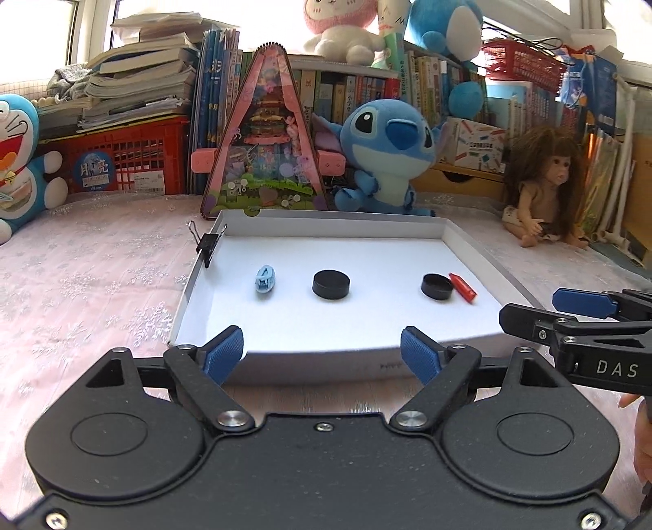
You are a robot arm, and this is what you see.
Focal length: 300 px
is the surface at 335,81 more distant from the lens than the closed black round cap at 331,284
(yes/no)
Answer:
Yes
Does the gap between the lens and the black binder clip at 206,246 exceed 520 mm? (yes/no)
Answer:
No
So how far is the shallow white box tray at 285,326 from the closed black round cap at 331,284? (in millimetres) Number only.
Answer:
60
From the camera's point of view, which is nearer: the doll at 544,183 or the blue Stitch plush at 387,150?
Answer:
blue Stitch plush
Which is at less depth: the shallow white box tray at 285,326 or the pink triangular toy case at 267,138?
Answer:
shallow white box tray
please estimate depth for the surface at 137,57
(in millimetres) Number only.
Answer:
340
